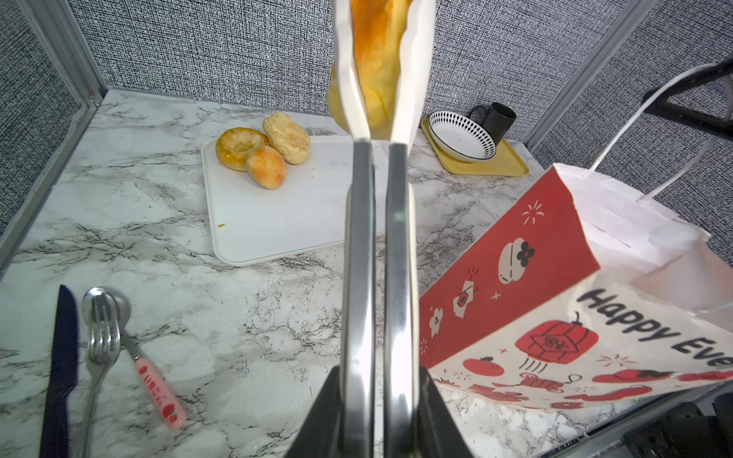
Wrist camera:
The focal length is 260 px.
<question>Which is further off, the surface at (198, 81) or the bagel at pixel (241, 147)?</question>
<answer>That would be the surface at (198, 81).</answer>
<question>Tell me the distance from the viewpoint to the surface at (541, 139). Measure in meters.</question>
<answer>It's roughly 0.886 m from the lens.</answer>
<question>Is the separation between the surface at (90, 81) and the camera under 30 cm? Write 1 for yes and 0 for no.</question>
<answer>0</answer>
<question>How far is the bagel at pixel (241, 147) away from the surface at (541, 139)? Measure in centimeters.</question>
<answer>Approximately 93.7 cm.</answer>
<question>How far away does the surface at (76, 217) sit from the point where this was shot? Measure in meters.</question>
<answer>Approximately 0.342 m.</answer>
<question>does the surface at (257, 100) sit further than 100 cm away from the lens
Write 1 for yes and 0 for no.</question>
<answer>0</answer>
